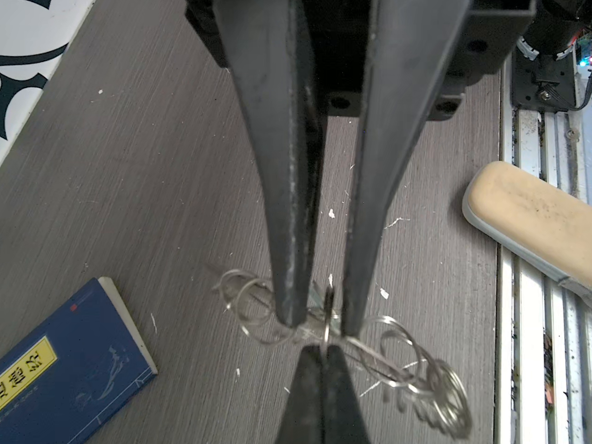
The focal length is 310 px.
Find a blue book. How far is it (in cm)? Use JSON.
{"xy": [55, 385], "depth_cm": 34.3}
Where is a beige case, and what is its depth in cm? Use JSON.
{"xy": [562, 235], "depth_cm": 30.0}
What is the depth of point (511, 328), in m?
0.321
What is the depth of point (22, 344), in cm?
35.8
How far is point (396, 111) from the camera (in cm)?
7.3
